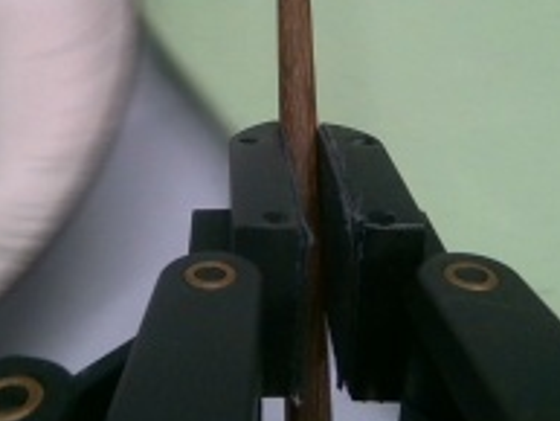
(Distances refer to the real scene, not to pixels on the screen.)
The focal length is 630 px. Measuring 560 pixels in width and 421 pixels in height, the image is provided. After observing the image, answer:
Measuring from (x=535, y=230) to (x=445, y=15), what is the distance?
0.224ft

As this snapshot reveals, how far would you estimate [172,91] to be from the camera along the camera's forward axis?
162mm

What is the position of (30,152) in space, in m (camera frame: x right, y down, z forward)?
(-0.056, -0.013, 0.136)

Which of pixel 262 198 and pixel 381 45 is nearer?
pixel 262 198

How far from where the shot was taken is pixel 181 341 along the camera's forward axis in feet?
0.201

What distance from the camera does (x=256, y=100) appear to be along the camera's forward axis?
165 mm

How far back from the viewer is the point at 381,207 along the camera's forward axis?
0.079m

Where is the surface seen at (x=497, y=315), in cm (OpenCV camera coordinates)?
(2.2, 1.1, 6.7)

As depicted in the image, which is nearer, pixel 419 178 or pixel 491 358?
pixel 491 358

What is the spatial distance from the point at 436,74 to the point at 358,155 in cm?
10.0

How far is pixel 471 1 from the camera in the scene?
0.633 feet

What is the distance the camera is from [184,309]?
0.214 ft

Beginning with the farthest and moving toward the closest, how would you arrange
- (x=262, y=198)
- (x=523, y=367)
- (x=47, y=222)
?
(x=47, y=222), (x=262, y=198), (x=523, y=367)

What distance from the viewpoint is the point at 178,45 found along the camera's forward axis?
0.542 feet

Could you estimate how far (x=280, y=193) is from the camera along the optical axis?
82mm

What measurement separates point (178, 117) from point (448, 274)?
10.3cm

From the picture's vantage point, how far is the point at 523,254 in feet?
0.546

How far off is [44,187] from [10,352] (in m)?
0.038

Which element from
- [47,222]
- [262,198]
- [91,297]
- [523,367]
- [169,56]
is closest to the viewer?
[523,367]

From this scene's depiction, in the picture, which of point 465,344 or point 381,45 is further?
point 381,45

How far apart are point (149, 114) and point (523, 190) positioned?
0.102 meters

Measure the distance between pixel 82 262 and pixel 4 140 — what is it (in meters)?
0.033

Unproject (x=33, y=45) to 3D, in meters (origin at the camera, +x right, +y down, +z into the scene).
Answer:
(-0.061, -0.041, 0.149)
